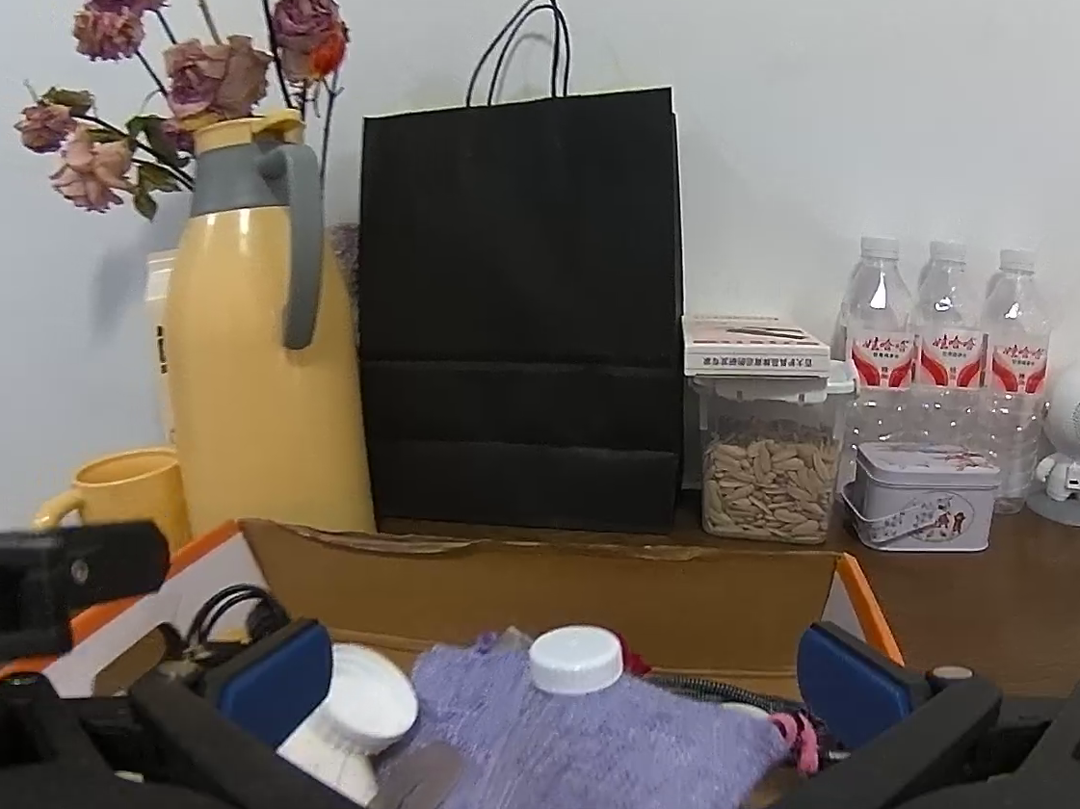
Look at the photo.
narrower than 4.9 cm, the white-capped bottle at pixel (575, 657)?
yes

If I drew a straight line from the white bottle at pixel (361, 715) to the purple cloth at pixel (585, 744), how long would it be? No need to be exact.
9 cm

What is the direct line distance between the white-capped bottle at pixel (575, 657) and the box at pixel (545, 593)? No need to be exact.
13 cm

